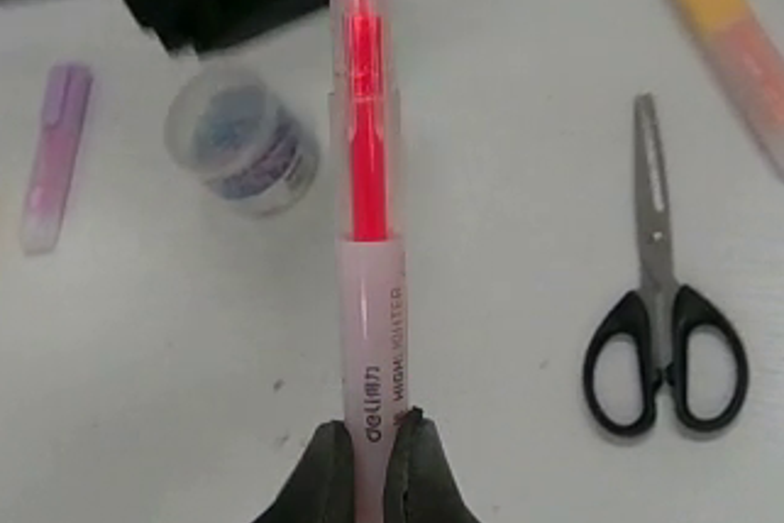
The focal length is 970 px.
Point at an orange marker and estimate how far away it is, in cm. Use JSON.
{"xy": [751, 67], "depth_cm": 40.7}
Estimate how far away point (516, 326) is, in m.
0.424
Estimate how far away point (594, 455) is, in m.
0.392
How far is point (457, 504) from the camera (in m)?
0.107
